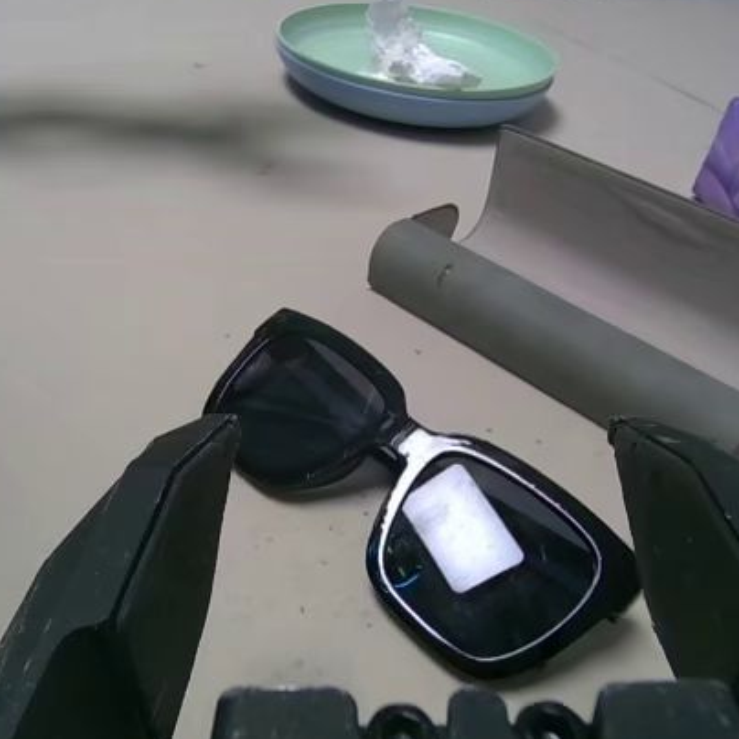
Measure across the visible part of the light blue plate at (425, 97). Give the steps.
Actual size ≈ 14.8 cm
Endpoints: (290, 74), (524, 115)
Size in the image = √((524 − 290)² + (115 − 74)²) = 238 px
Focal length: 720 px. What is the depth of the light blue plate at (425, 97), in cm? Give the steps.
Depth = focal length × actual size / size in the image = 720 × 14.8 / 238 = 44.8 cm
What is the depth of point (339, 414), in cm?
21.0
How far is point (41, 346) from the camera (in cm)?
23.4
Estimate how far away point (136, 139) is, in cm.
37.0
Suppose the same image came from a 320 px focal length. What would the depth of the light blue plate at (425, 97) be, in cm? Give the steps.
Depth = focal length × actual size / size in the image = 320 × 14.8 / 238 = 19.9 cm
